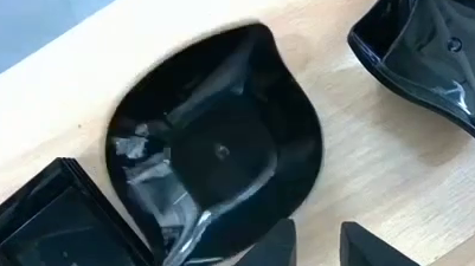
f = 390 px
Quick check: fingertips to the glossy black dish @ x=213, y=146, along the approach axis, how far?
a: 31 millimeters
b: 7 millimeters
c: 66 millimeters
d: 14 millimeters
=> c
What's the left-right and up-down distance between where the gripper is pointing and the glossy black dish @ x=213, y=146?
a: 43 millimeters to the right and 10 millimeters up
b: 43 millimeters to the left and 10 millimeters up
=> b
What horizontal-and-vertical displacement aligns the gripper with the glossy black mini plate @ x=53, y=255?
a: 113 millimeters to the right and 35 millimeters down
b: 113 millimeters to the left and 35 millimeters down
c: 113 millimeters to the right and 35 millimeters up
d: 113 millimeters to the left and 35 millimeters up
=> b
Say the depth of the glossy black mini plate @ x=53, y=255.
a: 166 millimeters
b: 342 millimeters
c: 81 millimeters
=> a
